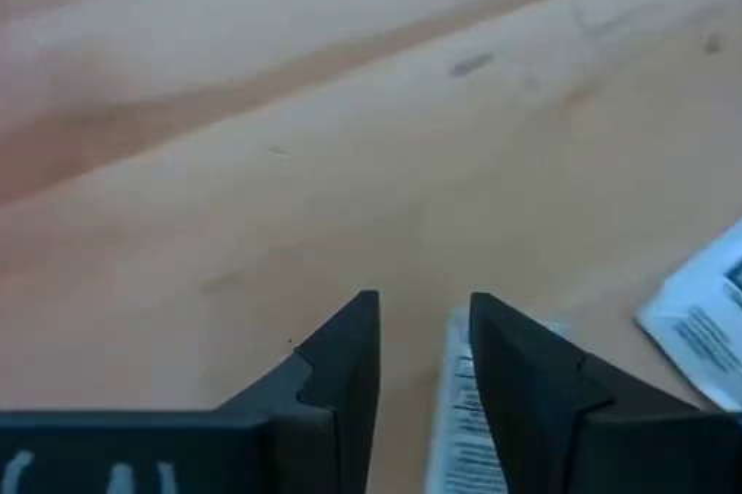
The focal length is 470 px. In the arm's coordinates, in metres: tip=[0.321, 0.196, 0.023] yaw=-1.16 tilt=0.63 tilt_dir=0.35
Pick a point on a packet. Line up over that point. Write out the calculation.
Packet: at (461, 405)
Spot straight below the gripper: (424, 325)
Offset right in the picture ~ 0.009 m
Offset up in the picture ~ -0.020 m
Picture right, in the arm's axes = (cos(yaw), sin(yaw)) = (cos(-1.16), sin(-1.16)) = (0.399, -0.917)
Picture up, in the arm's axes = (-sin(yaw), cos(yaw)) = (0.917, 0.399)
Move = offset right * picture right + offset up * picture up = 0.009 * (0.399, -0.917) + (-0.020) * (0.917, 0.399) = (-0.015, -0.016) m
New position = tip + move = (0.321, 0.196) + (-0.015, -0.016) = (0.306, 0.180) m
Distance to move = sqrt((-0.015)**2 + (-0.016)**2) = 0.022 m
Lined up to begin with (within 0.02 m)? 0.022 >= 0.02, so no
